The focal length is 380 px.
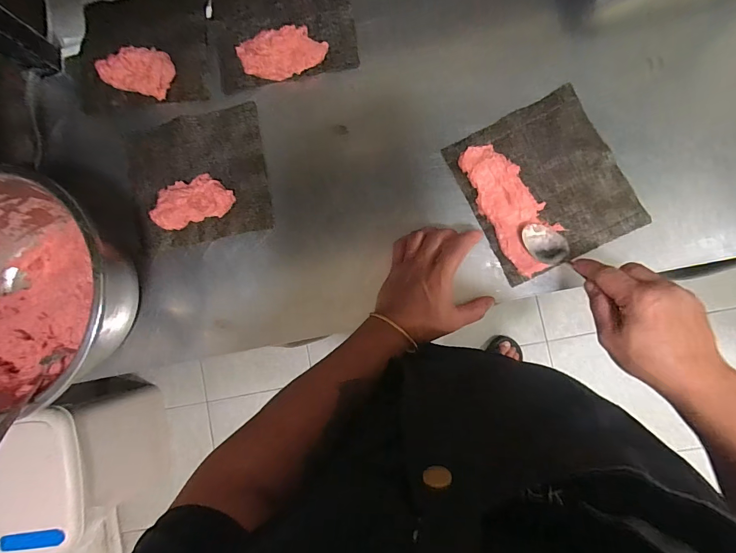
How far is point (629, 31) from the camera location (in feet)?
1.581

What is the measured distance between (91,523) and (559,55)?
148.7cm

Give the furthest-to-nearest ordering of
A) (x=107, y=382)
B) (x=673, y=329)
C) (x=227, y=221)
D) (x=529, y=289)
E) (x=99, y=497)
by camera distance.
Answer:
(x=107, y=382) > (x=99, y=497) > (x=227, y=221) > (x=529, y=289) > (x=673, y=329)

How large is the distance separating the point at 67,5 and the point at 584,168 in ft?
2.656

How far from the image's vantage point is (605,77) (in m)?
0.495

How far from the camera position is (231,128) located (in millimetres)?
542

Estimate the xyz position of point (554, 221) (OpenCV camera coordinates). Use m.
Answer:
(0.234, -0.069, 0.479)

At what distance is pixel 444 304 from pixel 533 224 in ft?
0.482

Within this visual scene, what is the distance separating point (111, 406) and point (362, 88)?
1.278 meters

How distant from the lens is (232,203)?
52.8 centimetres

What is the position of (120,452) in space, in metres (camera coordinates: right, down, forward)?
(-0.784, 0.558, 1.211)

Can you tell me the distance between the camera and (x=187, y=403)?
4.393 feet

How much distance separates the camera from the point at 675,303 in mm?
329

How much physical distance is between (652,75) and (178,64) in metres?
0.644

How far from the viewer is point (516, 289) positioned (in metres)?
0.482

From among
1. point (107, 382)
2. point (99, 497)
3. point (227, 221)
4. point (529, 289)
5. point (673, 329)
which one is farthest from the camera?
point (107, 382)

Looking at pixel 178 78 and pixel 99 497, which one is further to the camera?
pixel 99 497

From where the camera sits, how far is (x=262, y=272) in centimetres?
53.9

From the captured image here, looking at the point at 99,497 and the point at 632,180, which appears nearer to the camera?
the point at 632,180

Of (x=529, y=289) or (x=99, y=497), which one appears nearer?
(x=529, y=289)

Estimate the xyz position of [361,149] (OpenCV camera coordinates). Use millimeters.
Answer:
(-8, -170, 514)

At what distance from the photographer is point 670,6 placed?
1.550 ft

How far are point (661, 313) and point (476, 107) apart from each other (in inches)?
13.24
